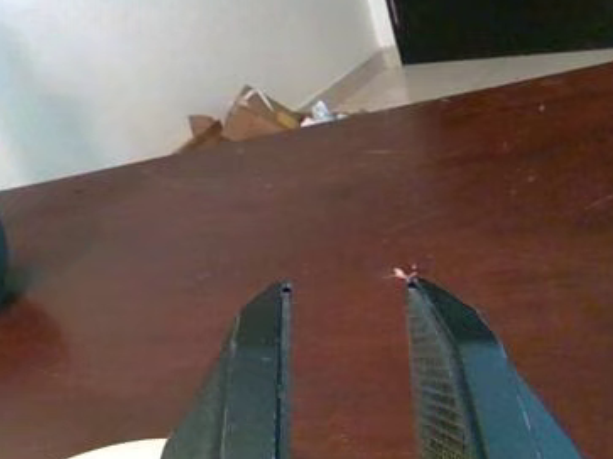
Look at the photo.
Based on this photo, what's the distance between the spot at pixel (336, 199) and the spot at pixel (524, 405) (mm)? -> 410 millimeters
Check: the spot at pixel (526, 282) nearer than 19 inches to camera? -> yep
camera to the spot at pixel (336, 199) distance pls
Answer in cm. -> 48.8 centimeters
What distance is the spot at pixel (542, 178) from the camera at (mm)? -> 426 millimeters
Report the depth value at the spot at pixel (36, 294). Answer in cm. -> 50.0 centimeters
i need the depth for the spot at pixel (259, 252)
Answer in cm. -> 45.4 centimeters
